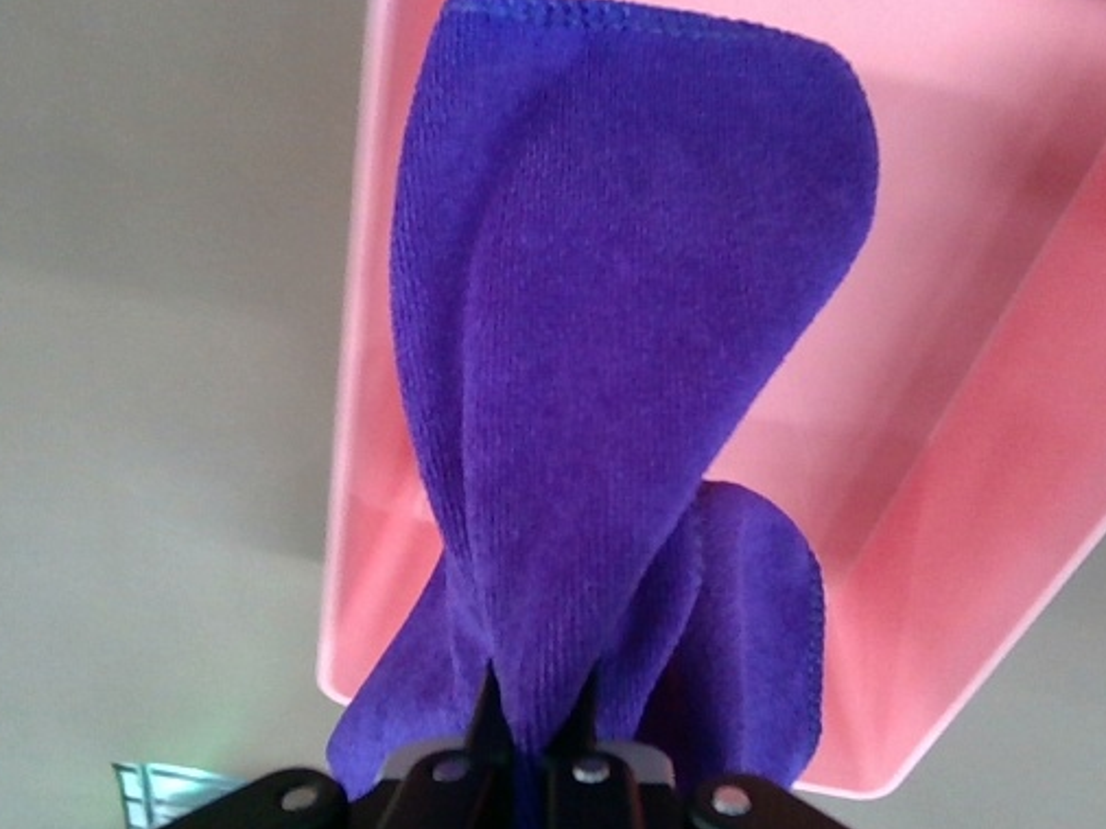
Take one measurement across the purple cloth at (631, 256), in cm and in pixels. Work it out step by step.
Actual span ≈ 12.3 cm
Edges: (580, 690), (661, 10)
Span in the image = √((661 - 580)² + (690 - 10)²) = 685 px
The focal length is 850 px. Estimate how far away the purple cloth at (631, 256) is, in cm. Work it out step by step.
Distance = focal length × actual span / span in the image = 850 × 12.3 / 685 = 15.3 cm
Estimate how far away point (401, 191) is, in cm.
16.1
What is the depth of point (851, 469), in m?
0.377
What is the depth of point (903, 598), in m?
0.362
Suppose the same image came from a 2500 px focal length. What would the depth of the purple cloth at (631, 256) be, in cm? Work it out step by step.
Distance = focal length × actual span / span in the image = 2500 × 12.3 / 685 = 44.9 cm
